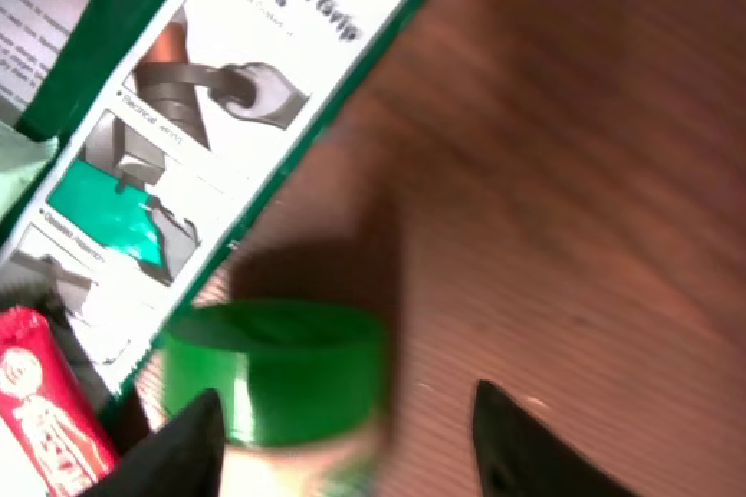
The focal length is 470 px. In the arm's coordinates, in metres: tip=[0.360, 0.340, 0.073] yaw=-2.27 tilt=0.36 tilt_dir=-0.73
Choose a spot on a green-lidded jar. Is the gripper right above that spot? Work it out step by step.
Green-lidded jar: pixel (272, 371)
Spot straight below the gripper: (337, 333)
Error right in the image ≈ -0.017 m
Error up in the image ≈ 0.004 m
Image right, in the arm's axes = (cos(yaw), sin(yaw)) = (cos(-2.27), sin(-2.27)) = (-0.644, -0.765)
Image up, in the arm's axes = (-sin(yaw), cos(yaw)) = (0.765, -0.644)
Move = error right × image right + error up × image up = -0.017 × (-0.644, -0.765) + 0.004 × (0.765, -0.644) = (0.014, 0.010) m
New position = tip + move = (0.360, 0.340) + (0.014, 0.010) = (0.374, 0.350) m
Length of the move = √(0.014² + 0.010²) = 0.017 m
Lined up (within 0.02 m)? 0.017 < 0.02, so yes
